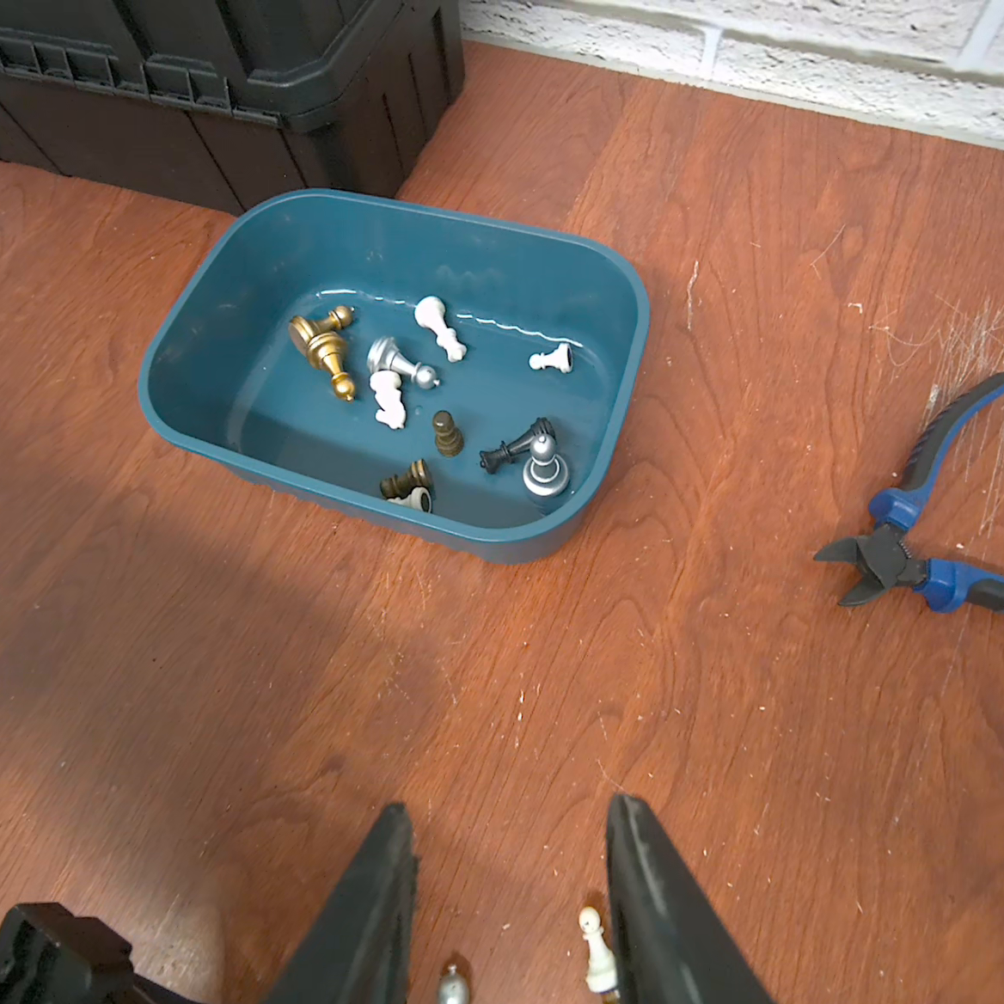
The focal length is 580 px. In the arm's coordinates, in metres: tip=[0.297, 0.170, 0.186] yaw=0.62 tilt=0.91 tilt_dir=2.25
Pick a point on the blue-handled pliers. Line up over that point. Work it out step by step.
Blue-handled pliers: pixel (900, 544)
Where the gripper would land: (552, 817)
Gap right in the picture: about 0.166 m
Gap up in the picture: about 0.108 m
Picture right, in the arm's axes = (cos(yaw), sin(yaw)) = (cos(0.62), sin(0.62)) = (0.814, 0.581)
Picture up, in the arm's axes = (-sin(yaw), cos(yaw)) = (-0.581, 0.814)
Move = gap right * picture right + gap up * picture up = 0.166 * (0.814, 0.581) + 0.108 * (-0.581, 0.814) = (0.072, 0.184) m
New position = tip + move = (0.297, 0.170) + (0.072, 0.184) = (0.369, 0.354) m
Distance to move = sqrt(0.072^2 + 0.184^2) = 0.198 m
Lined up before the move (within 0.02 m)? 0.198 >= 0.02, so no
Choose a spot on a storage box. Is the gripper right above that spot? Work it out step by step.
Storage box: pixel (274, 260)
Where the gripper would land: (552, 817)
Gap right in the picture: about -0.165 m
Gap up in the picture: about 0.286 m
Picture right, in the arm's axes = (cos(yaw), sin(yaw)) = (cos(0.62), sin(0.62)) = (0.814, 0.581)
Picture up, in the arm's axes = (-sin(yaw), cos(yaw)) = (-0.581, 0.814)
Move = gap right * picture right + gap up * picture up = -0.165 * (0.814, 0.581) + 0.286 * (-0.581, 0.814) = (-0.300, 0.137) m
New position = tip + move = (0.297, 0.170) + (-0.300, 0.137) = (-0.003, 0.307) m
Distance to move = sqrt((-0.300)^2 + 0.137^2) = 0.330 m
Lined up (within 0.02 m)? 0.330 >= 0.02, so no
